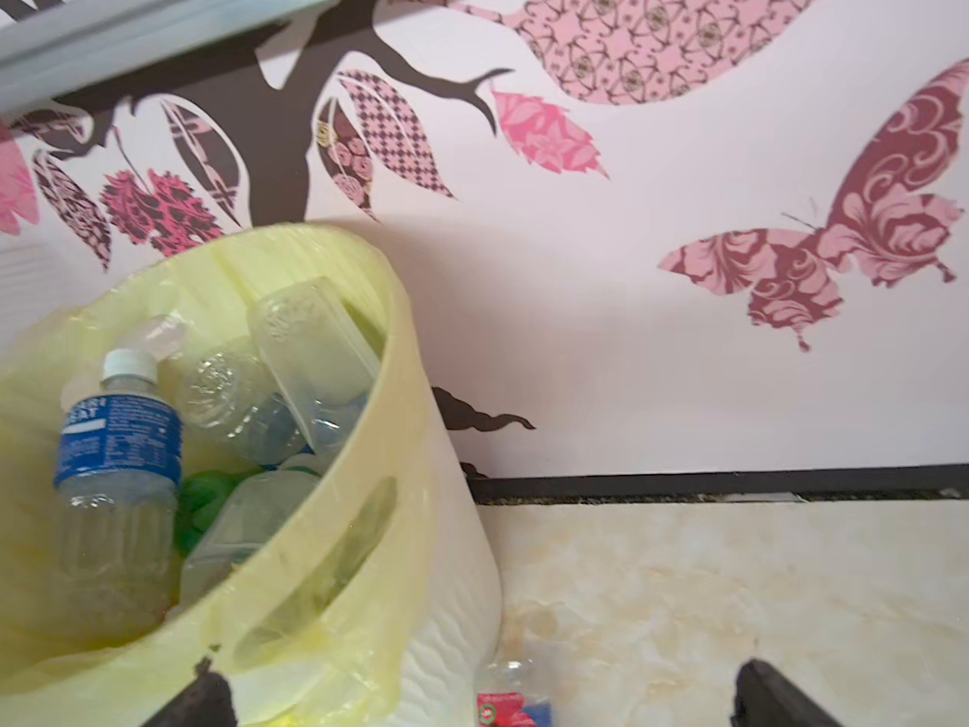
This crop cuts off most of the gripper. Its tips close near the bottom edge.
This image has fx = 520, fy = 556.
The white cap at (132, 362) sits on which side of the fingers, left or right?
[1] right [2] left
[2]
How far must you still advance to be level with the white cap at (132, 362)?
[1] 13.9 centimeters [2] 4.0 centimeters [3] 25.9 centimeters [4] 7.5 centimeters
[3]
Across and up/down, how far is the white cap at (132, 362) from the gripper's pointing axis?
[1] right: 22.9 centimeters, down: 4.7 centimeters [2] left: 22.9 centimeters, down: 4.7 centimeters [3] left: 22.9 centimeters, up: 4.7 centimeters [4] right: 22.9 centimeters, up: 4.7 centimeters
[2]
